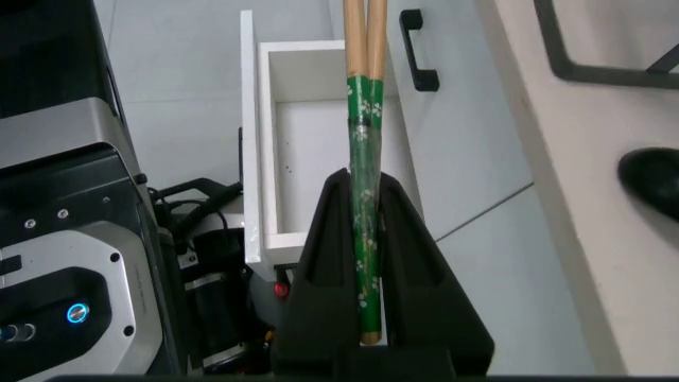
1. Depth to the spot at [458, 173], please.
I'd say 31.1 centimeters.
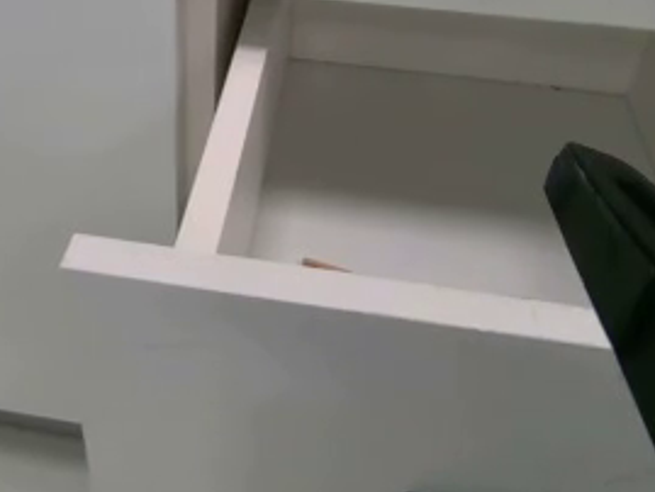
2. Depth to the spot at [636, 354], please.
I'd say 11.7 centimeters.
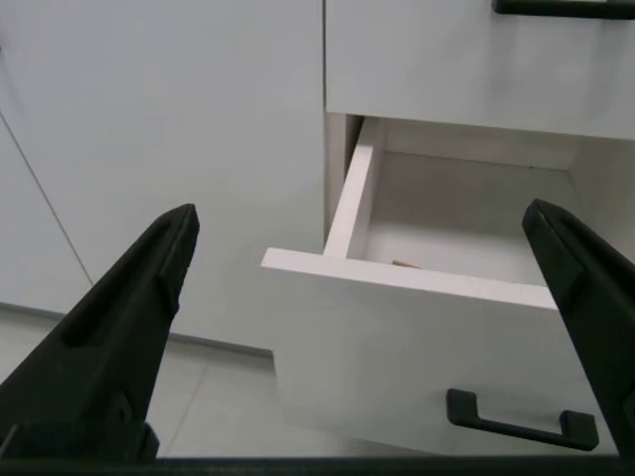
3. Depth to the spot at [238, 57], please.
I'd say 40.3 centimeters.
